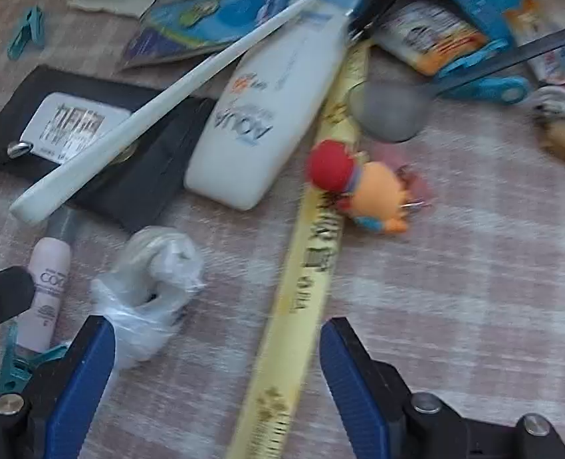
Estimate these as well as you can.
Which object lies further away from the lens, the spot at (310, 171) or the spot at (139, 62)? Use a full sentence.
Checking the spot at (310, 171) against the spot at (139, 62), the farther from the camera turns out to be the spot at (139, 62).
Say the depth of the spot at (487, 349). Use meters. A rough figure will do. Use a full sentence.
The estimated depth of the spot at (487, 349) from the camera is 0.15 meters.
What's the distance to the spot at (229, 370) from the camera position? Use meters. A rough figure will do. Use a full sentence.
The range from the camera to the spot at (229, 370) is 0.16 meters.
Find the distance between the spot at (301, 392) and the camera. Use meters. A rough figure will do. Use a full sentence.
The spot at (301, 392) lies at roughly 0.15 meters from the camera.
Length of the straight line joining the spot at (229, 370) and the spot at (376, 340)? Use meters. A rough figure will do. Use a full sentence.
A straight line from the spot at (229, 370) to the spot at (376, 340) would be 0.06 meters long.
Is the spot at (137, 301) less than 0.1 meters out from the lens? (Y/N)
N
